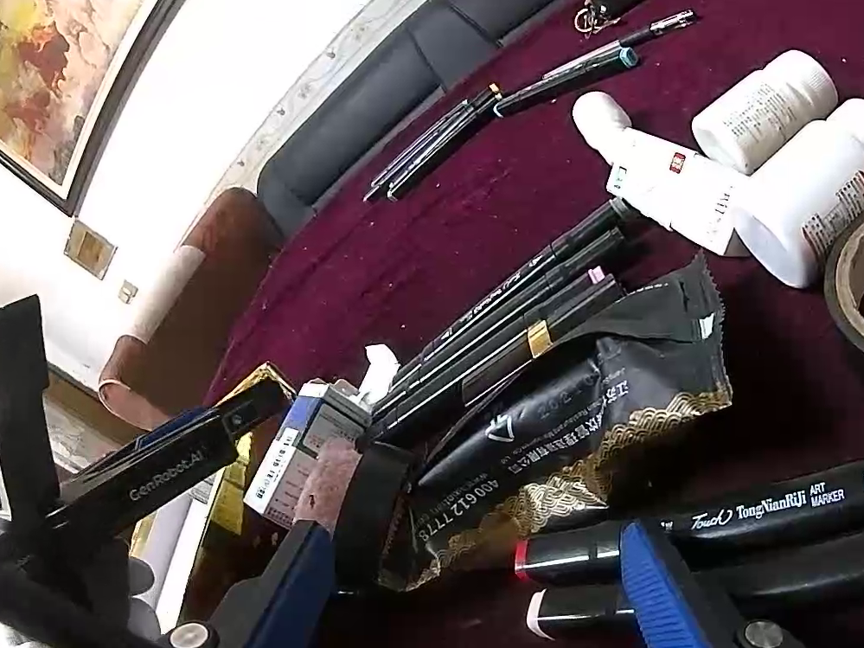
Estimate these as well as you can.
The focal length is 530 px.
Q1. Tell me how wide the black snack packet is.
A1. 0.045 m wide.

